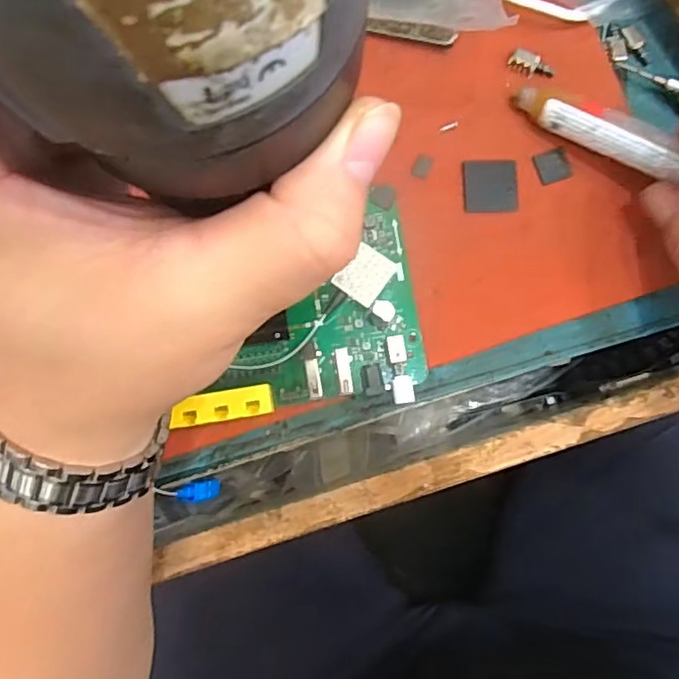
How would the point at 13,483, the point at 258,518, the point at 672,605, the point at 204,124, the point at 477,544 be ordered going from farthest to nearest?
1. the point at 477,544
2. the point at 672,605
3. the point at 258,518
4. the point at 13,483
5. the point at 204,124

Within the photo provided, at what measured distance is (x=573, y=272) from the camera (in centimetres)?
27.8

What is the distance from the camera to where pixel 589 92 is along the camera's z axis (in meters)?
0.290

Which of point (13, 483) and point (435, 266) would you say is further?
point (435, 266)

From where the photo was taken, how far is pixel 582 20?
0.289 meters

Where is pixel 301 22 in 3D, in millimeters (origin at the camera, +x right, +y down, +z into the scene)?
(-5, -45, 85)

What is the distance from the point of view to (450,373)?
0.925 feet

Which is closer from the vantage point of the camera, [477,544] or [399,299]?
[399,299]

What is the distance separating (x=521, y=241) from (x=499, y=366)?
59 mm

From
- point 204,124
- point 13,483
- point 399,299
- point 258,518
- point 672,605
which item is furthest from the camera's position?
point 672,605

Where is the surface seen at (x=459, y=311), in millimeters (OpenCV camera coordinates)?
(55, -13, 278)

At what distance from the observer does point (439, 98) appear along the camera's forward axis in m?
0.292

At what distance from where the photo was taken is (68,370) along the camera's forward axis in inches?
5.64

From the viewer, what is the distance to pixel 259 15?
0.079 m

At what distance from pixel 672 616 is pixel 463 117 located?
14.87 inches

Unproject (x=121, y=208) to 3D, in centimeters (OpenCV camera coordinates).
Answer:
(-4.7, -2.8, 12.9)

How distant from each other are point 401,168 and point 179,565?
0.732 feet

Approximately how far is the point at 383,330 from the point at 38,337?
0.163 metres

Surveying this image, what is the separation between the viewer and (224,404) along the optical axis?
25.8 centimetres

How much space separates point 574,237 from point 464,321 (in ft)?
0.212

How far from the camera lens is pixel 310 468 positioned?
37.1cm

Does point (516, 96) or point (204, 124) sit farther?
point (516, 96)

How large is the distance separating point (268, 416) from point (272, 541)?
0.236 ft
